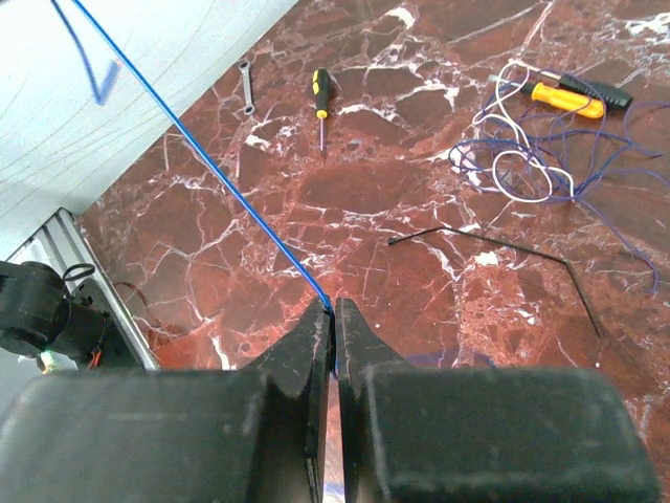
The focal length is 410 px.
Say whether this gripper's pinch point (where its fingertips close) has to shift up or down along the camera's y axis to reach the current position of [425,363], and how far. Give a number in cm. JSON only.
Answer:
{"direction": "down", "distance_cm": 7.9}

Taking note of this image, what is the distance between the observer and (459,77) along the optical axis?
0.508 m

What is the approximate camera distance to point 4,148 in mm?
620

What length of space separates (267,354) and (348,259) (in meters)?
0.359

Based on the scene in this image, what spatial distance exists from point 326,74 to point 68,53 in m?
0.391

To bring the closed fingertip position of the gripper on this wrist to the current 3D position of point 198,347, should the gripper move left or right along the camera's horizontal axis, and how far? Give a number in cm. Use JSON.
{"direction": "left", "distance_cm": 15.4}

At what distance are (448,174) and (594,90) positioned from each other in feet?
0.541

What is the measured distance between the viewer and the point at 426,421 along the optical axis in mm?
31

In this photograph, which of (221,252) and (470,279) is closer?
(470,279)

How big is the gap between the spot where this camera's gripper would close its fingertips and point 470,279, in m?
0.271

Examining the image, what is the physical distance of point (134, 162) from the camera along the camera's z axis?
2.315 feet

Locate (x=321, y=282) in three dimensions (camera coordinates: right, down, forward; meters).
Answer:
(-0.017, 0.030, 0.448)

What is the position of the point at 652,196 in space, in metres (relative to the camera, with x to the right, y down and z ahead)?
(0.278, -0.052, 0.359)

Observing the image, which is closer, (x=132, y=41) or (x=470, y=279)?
(x=470, y=279)

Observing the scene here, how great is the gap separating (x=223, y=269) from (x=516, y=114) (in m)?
0.386

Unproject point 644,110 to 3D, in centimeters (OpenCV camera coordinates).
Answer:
(30.1, -14.1, 39.8)

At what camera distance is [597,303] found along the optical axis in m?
0.337

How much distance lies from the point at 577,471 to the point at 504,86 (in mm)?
525

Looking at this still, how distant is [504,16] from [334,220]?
351 mm

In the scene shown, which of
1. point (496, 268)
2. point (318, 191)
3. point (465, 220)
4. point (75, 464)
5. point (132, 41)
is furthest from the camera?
point (132, 41)

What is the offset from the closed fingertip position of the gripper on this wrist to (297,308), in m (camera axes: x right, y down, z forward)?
(-0.037, 0.040, 0.294)

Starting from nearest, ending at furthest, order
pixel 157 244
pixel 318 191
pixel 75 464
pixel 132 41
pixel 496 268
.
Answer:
pixel 75 464 → pixel 496 268 → pixel 318 191 → pixel 157 244 → pixel 132 41

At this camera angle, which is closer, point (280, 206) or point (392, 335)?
point (392, 335)

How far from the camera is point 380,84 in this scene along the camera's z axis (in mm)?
556

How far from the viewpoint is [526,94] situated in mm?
459

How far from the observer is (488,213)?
0.411 metres

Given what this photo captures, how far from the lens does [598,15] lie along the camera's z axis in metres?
0.471
